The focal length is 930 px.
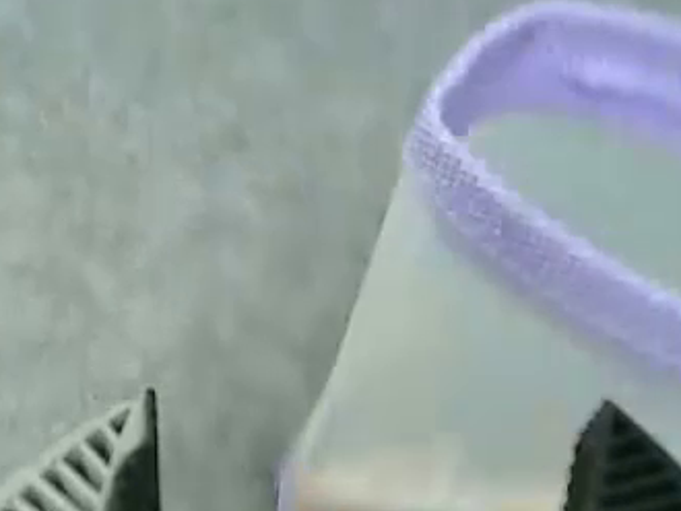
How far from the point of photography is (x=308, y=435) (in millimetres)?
313

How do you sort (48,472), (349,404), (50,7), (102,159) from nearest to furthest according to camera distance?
1. (48,472)
2. (349,404)
3. (102,159)
4. (50,7)

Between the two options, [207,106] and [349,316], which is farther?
[207,106]

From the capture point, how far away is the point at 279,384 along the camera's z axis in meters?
0.322

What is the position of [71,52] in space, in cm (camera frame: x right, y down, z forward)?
(-11.0, -8.3, 37.2)

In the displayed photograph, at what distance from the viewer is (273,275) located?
343mm

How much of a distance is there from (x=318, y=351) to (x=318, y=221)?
0.055m

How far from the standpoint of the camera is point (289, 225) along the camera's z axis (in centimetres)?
35.5

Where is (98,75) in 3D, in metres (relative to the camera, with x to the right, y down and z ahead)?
(-0.098, -0.073, 0.370)

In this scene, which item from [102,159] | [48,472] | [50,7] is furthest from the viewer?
[50,7]

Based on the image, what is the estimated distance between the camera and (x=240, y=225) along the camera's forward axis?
1.149 ft

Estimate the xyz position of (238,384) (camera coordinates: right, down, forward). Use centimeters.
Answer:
(-3.5, 4.4, 31.8)

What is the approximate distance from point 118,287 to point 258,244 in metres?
0.056

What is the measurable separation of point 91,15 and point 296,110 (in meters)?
0.095

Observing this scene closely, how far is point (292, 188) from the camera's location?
364mm

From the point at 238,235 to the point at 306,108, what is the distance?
70 mm

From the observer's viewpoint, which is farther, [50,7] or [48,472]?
[50,7]

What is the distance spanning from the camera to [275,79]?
0.390m

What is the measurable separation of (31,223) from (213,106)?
0.091 metres

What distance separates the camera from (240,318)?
331 mm

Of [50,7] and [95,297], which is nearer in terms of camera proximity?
[95,297]

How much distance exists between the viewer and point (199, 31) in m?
0.393

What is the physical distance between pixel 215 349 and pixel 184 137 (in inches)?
3.63
